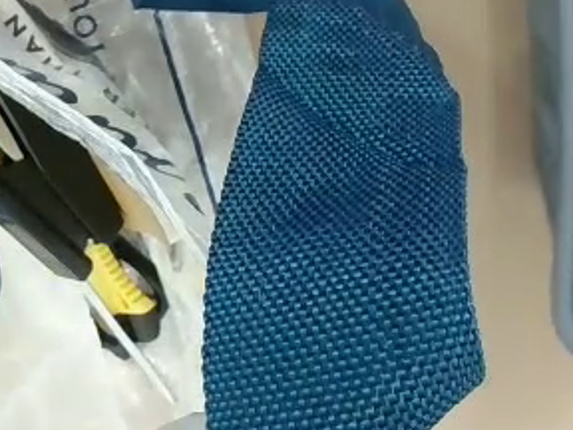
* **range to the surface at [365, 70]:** 0.13 metres.
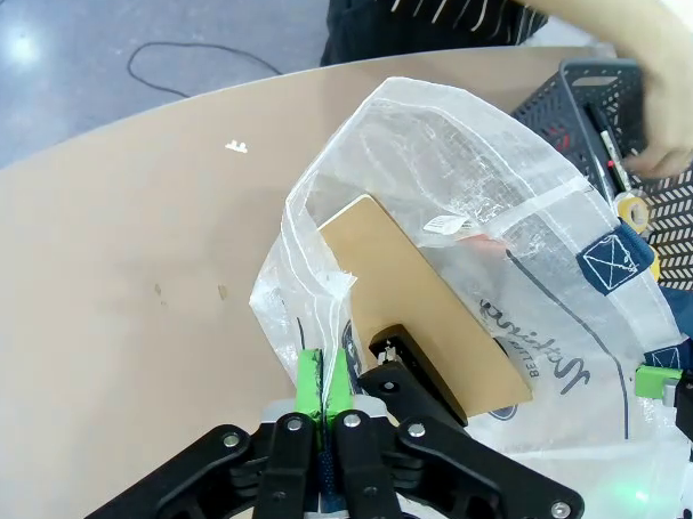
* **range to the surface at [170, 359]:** 0.34 metres.
